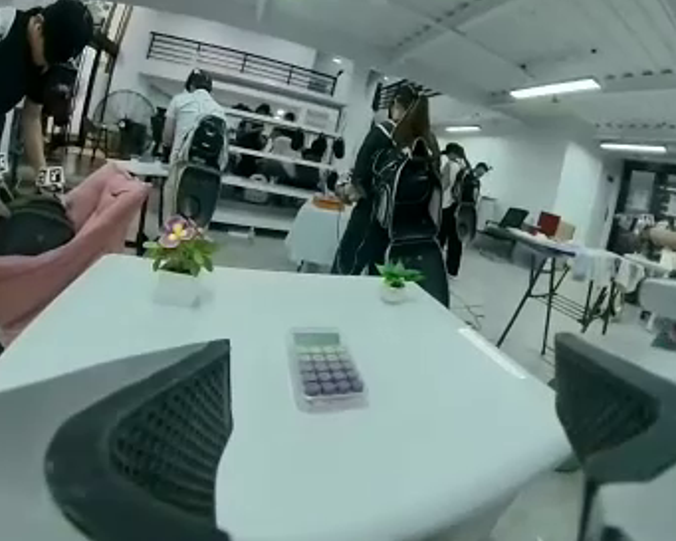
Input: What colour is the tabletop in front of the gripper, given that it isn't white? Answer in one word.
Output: White
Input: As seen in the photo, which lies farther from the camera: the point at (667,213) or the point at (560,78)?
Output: the point at (667,213)
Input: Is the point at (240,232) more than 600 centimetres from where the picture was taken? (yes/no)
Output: no
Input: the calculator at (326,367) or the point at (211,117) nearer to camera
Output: the calculator at (326,367)
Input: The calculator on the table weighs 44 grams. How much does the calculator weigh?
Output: 44 grams
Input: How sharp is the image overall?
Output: The image is somewhat soft and grainy, with little fine detail in the background.
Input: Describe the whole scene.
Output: A gripper's two dark jaws reach over a pale table holding a calculator and two small potted plants, one of them with a flower. Behind it, several people stand or work in a large white room with shelves, folding tables and ceiling lights. Pink fabric is draped at the left, near a person leaning over.
